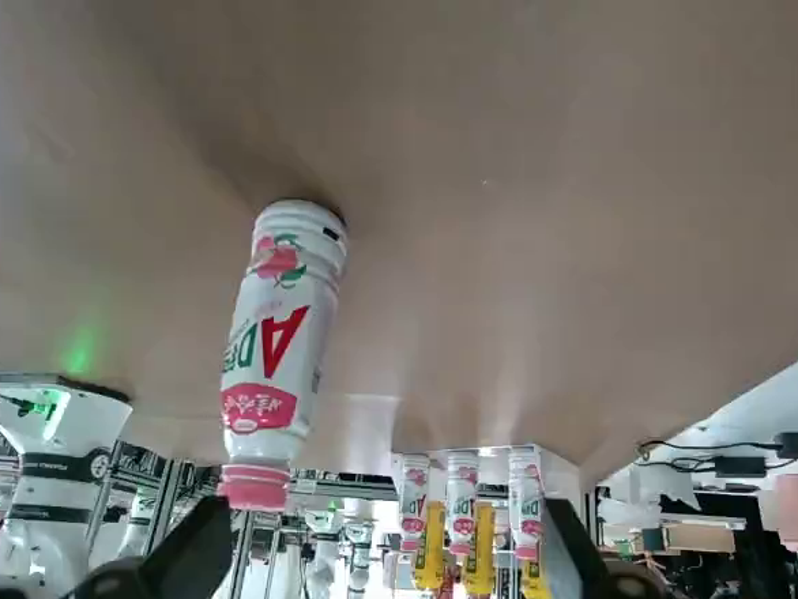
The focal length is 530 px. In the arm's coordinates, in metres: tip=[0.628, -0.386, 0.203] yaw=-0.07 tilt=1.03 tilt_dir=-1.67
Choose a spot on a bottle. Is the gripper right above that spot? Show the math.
Bottle: at (286, 300)
Going straight down, the gripper lands at: (427, 28)
Error right in the picture ≈ -0.083 m
Error up in the picture ≈ -0.128 m
Picture right, in the arm's axes = (cos(yaw), sin(yaw)) = (cos(-0.07), sin(-0.07)) = (0.998, -0.070)
Picture up, in the arm's axes = (-sin(yaw), cos(yaw)) = (0.070, 0.998)
Move = error right × picture right + error up × picture up = -0.083 × (0.998, -0.070) + (-0.128) × (0.070, 0.998) = (-0.092, -0.122) m
Goal = tip + move = (0.628, -0.386) + (-0.092, -0.122) = (0.536, -0.508) m
Length of the move = √((-0.092)² + (-0.122)²) = 0.153 m
Lined up (within 0.02 m)? 0.153 ≥ 0.02, so no
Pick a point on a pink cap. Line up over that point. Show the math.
Pink cap: at (249, 486)
Going straight down, the gripper lands at: (427, 28)
Error right in the picture ≈ -0.090 m
Error up in the picture ≈ -0.147 m
Picture right, in the arm's axes = (cos(yaw), sin(yaw)) = (cos(-0.07), sin(-0.07)) = (0.998, -0.070)
Picture up, in the arm's axes = (-sin(yaw), cos(yaw)) = (0.070, 0.998)
Move = error right × picture right + error up × picture up = -0.090 × (0.998, -0.070) + (-0.147) × (0.070, 0.998) = (-0.100, -0.140) m
Goal = tip + move = (0.628, -0.386) + (-0.100, -0.140) = (0.528, -0.526) m
Length of the move = √((-0.100)² + (-0.140)²) = 0.172 m
Already lined up (within 0.02 m)? 0.172 ≥ 0.02, so no
